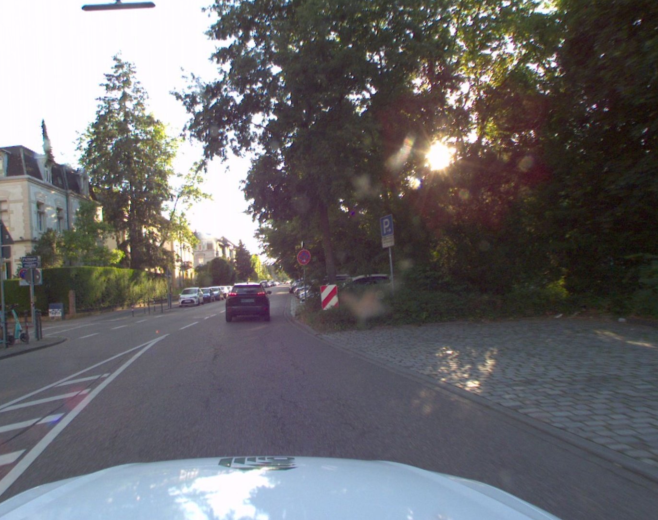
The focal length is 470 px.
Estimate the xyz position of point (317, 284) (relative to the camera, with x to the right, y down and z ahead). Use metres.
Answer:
(-0.52, 0.87, 16.66)

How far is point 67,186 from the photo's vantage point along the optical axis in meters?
38.7

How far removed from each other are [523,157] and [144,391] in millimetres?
12827

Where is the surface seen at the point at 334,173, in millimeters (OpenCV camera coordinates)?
(29, -2492, 14121)

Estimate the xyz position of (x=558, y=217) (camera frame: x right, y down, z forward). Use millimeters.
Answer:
(6244, -1158, 14492)

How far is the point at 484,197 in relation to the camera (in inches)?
597

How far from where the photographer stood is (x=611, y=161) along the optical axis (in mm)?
12890

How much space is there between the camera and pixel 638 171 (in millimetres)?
12222

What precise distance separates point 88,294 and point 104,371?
935 inches

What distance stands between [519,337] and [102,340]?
11.5 metres

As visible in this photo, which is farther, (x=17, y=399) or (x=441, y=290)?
(x=441, y=290)

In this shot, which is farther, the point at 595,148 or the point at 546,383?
the point at 595,148

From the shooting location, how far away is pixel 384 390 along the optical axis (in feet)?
22.0

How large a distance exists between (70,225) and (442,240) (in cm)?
3426

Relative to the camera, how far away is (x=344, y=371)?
26.2ft

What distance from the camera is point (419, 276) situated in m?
15.0

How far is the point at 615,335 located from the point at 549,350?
239cm

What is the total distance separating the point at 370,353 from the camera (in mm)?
9885

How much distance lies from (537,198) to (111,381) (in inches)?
487

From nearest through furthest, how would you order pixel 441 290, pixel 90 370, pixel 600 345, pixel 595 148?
pixel 90 370, pixel 600 345, pixel 595 148, pixel 441 290

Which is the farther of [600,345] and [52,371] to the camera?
[600,345]

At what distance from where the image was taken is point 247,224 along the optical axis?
59.2 feet

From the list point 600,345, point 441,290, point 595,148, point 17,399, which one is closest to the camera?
point 17,399
